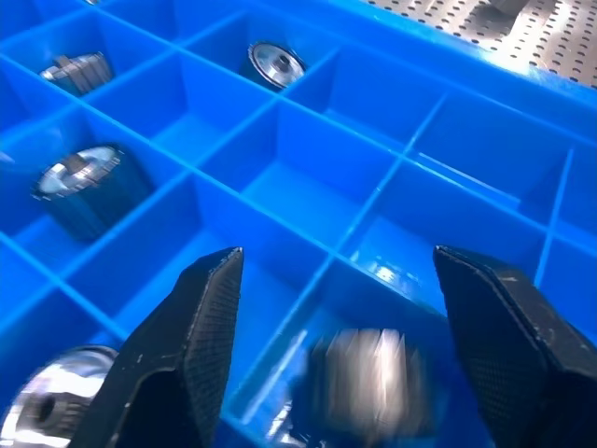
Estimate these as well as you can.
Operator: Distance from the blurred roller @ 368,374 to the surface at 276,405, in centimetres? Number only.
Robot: 4
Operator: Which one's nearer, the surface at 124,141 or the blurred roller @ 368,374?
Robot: blurred roller @ 368,374
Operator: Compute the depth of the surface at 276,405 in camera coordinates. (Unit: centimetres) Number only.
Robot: 11
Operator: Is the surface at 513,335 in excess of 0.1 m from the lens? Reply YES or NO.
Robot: NO.
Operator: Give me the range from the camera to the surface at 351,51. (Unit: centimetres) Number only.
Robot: 18
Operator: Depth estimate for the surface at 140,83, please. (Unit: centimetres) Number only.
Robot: 17
